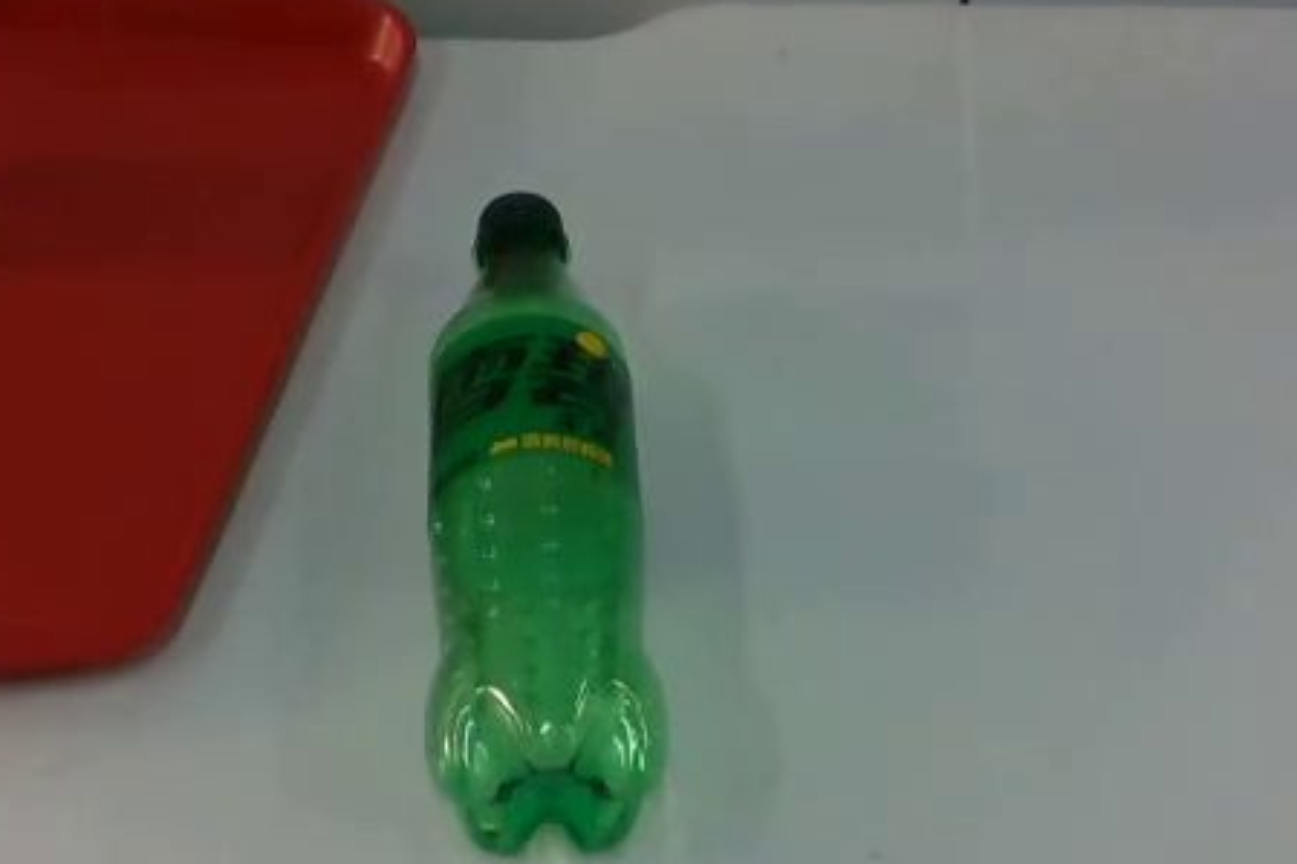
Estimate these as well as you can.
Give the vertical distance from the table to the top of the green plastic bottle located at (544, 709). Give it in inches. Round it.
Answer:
2
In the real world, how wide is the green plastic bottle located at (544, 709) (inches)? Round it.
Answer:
2
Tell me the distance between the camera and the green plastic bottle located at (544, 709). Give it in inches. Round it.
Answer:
17
